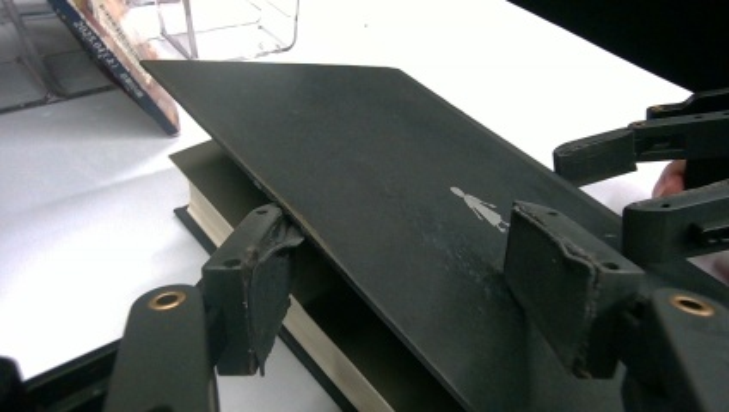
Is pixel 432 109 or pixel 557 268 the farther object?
pixel 432 109

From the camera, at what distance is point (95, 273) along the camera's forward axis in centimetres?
14.1

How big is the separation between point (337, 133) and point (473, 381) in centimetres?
10.0

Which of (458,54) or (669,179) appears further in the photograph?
(458,54)

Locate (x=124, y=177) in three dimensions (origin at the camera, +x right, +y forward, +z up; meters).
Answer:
(-0.113, 0.174, 0.013)

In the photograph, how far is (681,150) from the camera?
178 millimetres

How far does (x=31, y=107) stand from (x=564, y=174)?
10.96 inches

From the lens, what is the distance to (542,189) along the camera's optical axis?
0.551 ft

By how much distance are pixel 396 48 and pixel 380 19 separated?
0.059 m

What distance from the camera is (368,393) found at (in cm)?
11.0

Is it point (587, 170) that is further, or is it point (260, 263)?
point (587, 170)

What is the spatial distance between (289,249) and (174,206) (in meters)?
0.110

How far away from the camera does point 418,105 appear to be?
0.200m

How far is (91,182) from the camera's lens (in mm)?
169

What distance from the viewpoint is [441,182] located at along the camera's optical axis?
0.145m

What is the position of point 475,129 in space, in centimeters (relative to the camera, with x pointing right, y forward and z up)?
(6.0, 19.9, 4.1)

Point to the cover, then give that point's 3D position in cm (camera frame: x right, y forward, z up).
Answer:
(361, 146), at (-0.1, 14.8, 2.4)

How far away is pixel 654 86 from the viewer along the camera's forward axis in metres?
0.394
